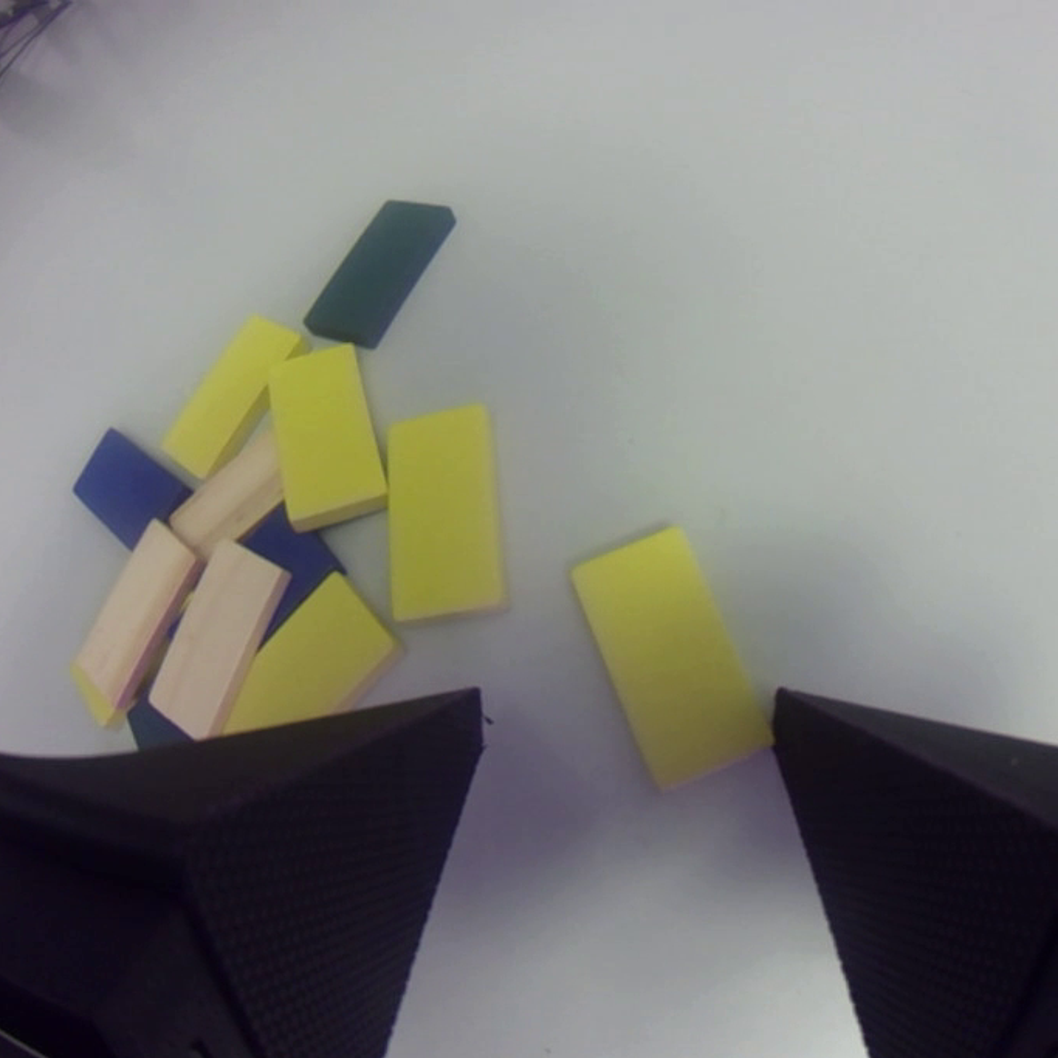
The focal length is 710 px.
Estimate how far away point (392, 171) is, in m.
0.175
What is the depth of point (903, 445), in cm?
13.1
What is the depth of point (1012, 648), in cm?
11.5
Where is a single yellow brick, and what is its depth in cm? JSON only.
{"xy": [665, 652], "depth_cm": 11.8}
